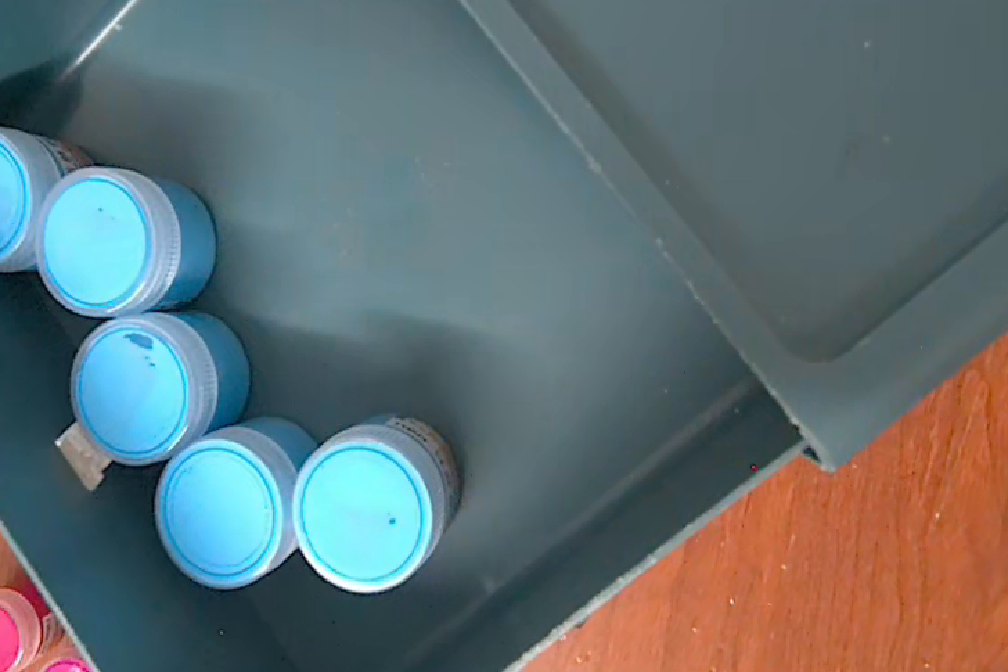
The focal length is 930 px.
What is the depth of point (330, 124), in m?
0.29
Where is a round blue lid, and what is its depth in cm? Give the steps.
Pixel: (101, 227)
Edges: (44, 235), (152, 247)
Size in the image = √((152 − 44)² + (247 − 235)²) = 109 px
Actual size ≈ 3.0 cm
Depth = focal length × actual size / size in the image = 930 × 3.0 / 109 = 25.6 cm
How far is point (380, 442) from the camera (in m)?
0.26
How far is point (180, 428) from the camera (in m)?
0.27
